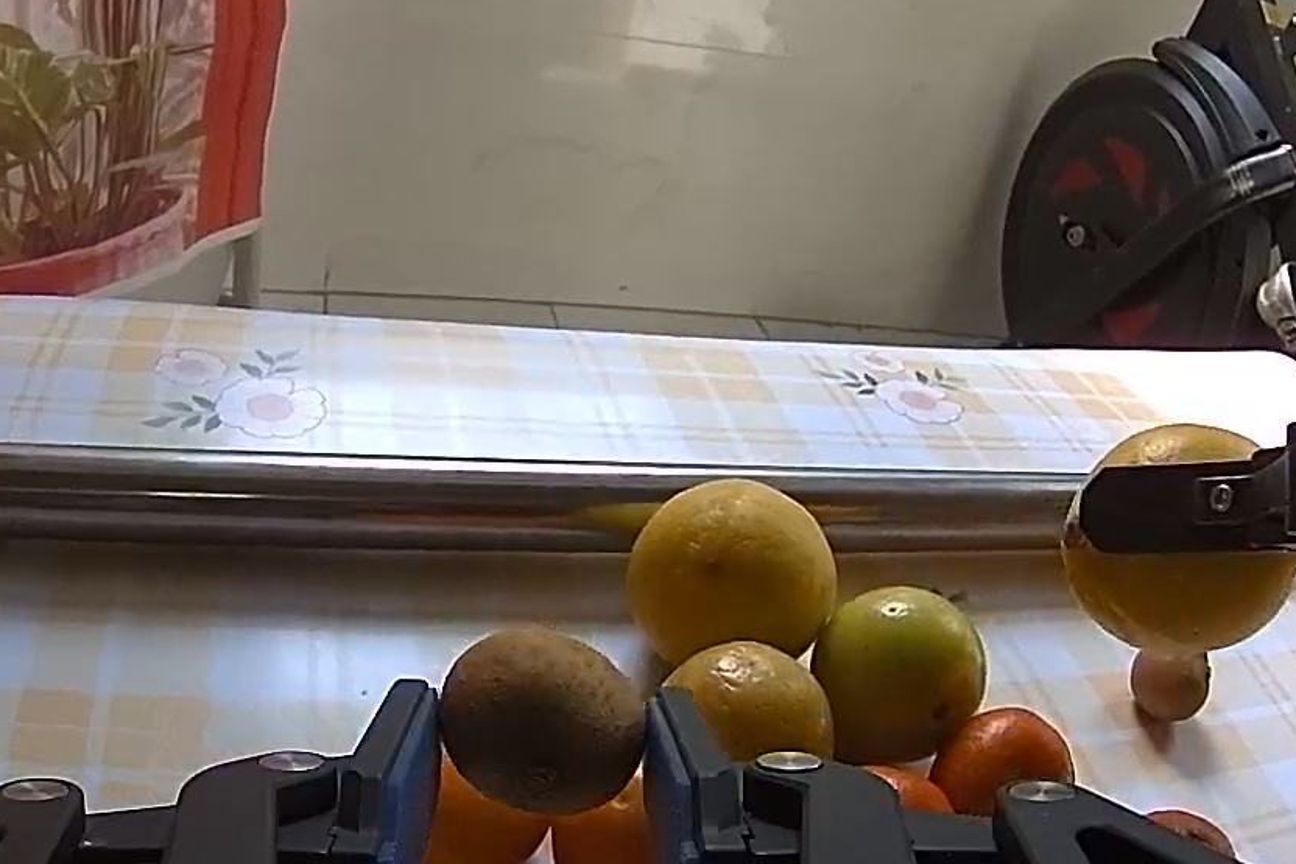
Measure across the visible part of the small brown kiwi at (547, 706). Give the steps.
Actual span ≈ 2.3 cm
Endpoints: (501, 800), (580, 641)
Span in pixels = √((580 - 501)² + (800 - 641)²) = 178 px
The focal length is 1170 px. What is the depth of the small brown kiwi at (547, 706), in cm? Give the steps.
Distance from the camera = focal length · actual span / span in pixels = 1170 · 2.3 / 178 = 15.1 cm
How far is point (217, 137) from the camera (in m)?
1.10
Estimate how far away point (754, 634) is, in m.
0.29
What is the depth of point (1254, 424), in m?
0.52
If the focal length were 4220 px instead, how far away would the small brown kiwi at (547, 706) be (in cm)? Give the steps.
Distance from the camera = focal length · actual span / span in pixels = 4220 · 2.3 / 178 = 54.5 cm
